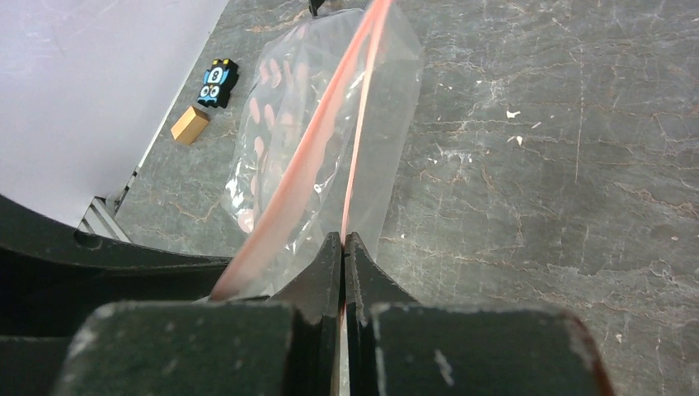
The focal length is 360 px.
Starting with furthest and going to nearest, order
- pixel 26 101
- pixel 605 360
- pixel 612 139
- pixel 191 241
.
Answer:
1. pixel 26 101
2. pixel 191 241
3. pixel 612 139
4. pixel 605 360

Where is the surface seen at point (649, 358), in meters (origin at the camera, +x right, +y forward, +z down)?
(0.191, 0.225, 0.101)

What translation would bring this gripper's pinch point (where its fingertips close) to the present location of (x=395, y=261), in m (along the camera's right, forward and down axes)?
(0.045, 0.176, 0.040)

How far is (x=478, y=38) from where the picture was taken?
340 millimetres

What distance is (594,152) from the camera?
268 millimetres

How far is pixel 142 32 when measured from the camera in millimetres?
576

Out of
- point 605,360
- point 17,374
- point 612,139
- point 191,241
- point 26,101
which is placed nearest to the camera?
point 17,374

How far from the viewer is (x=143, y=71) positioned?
601mm

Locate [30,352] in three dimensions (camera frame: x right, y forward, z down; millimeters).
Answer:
(-72, 81, 35)

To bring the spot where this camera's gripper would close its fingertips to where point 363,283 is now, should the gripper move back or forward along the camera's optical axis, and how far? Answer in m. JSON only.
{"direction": "back", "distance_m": 0.059}

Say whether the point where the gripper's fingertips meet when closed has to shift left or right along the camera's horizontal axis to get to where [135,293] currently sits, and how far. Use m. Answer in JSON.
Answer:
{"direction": "left", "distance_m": 0.081}

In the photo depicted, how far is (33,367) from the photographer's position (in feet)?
0.260

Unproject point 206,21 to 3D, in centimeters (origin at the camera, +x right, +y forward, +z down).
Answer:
(-23.9, 59.9, -30.2)

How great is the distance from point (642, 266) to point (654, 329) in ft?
0.132

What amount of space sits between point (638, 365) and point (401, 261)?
0.572ft

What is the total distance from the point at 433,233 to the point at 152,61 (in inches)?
22.38

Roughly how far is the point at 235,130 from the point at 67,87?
0.940 ft

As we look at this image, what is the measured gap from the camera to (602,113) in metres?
0.272

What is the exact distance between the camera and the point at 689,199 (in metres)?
0.234

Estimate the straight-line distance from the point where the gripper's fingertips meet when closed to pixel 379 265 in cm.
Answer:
19.0

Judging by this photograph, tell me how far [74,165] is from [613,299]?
732 mm

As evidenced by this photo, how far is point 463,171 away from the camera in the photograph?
31.5cm

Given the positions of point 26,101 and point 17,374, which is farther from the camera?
point 26,101

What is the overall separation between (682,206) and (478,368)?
29.4cm

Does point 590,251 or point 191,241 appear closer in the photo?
point 590,251

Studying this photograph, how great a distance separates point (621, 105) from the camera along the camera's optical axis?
0.267 metres

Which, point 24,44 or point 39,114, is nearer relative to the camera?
point 24,44
